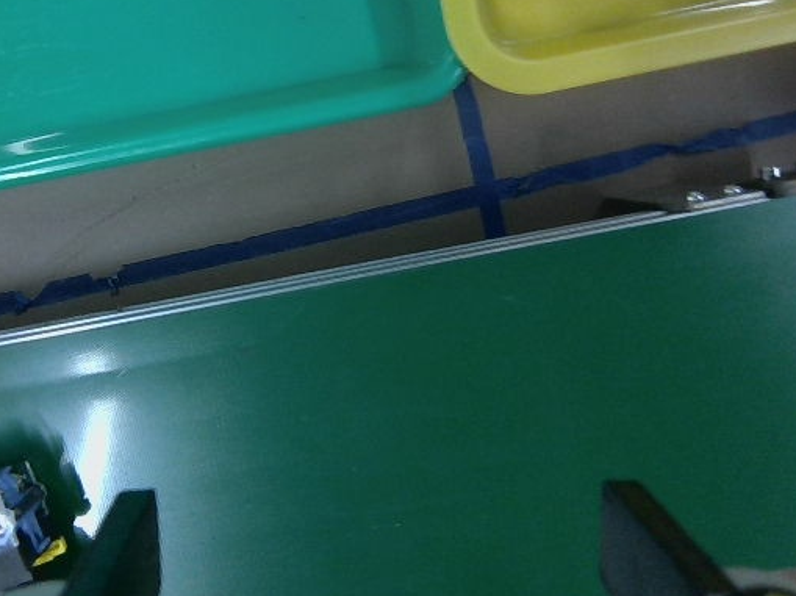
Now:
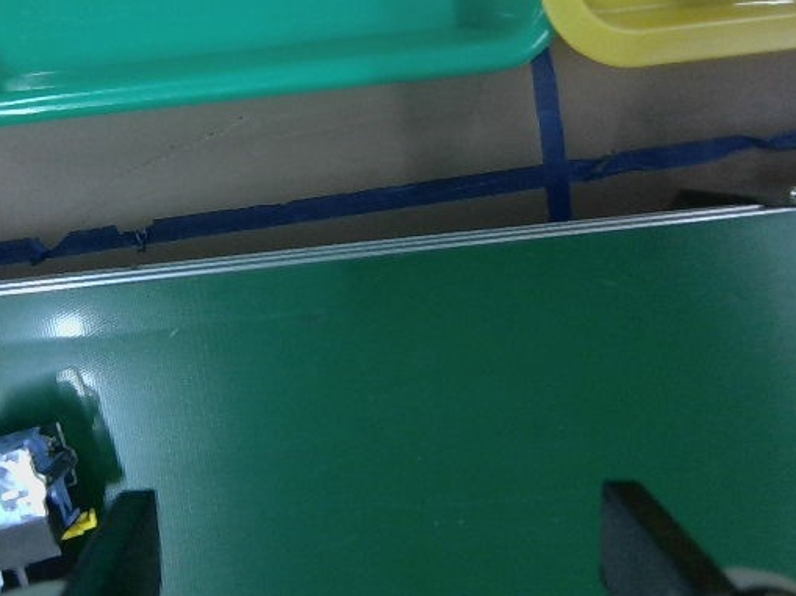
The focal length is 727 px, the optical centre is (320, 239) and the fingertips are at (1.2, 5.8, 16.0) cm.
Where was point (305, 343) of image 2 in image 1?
[255, 372]
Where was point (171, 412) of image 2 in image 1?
[130, 444]
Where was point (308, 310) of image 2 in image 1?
[255, 341]
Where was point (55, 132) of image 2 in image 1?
[28, 194]
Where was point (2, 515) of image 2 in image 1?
out of view
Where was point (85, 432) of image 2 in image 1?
[52, 468]
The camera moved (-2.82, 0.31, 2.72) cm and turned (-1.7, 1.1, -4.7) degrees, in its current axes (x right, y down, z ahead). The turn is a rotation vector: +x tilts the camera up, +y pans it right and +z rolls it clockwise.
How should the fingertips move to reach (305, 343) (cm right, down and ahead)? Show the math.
Match in image 1: (255, 372)
Lens distortion: small
Without the rotation = (255, 372) rotated by (1.7, -1.1, 4.7) degrees = (231, 344)
Parallax in x = 231 - 305 = -74 px
Pixels from centre = 231 - 320 = -89 px
Depth = (focal length * move right - pixels from centre * move ahead) / parallax = (727 * (-2.82) - (-89) * 2.72) / (-74) = (-2050.14 - (-242.08)) / (-74) = -1808.06 / (-74) = 24.4 cm
Right of the camera = (x - centre x) * depth / focal length = (305 - 320) * 24.4 / 727 = -0.5 cm
Down from the camera = (y - centre y) * depth / focal length = (343 - 239) * 24.4 / 727 = 3.5 cm
From the fingertips = (right, down, depth) - fingertips = (-0.5, 3.5, 24.4) - (1.2, 5.8, 16.0) = (-1.7, -2.3, 8.4) cm
Would closing now pinch that exact spot? no
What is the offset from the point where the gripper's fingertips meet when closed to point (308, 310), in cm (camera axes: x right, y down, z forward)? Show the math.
Match in image 1: (255, 341)
Lens distortion: small
Without the rotation = (255, 341) rotated by (1.7, -1.1, 4.7) degrees = (234, 313)
Parallax in x = 234 - 308 = -74 px
Pixels from centre = 234 - 320 = -86 px
Depth = (focal length * move right - pixels from centre * move ahead) / parallax = (727 * (-2.82) - (-86) * 2.72) / (-74) = (-2050.14 - (-233.92)) / (-74) = -1816.22 / (-74) = 24.5 cm
Right of the camera = (x - centre x) * depth / focal length = (308 - 320) * 24.5 / 727 = -0.4 cm
Down from the camera = (y - centre y) * depth / focal length = (310 - 239) * 24.5 / 727 = 2.4 cm
From the fingertips = (right, down, depth) - fingertips = (-0.4, 2.4, 24.5) - (1.2, 5.8, 16.0) = (-1.6, -3.4, 8.5) cm
Would closing now pinch that exact spot? no
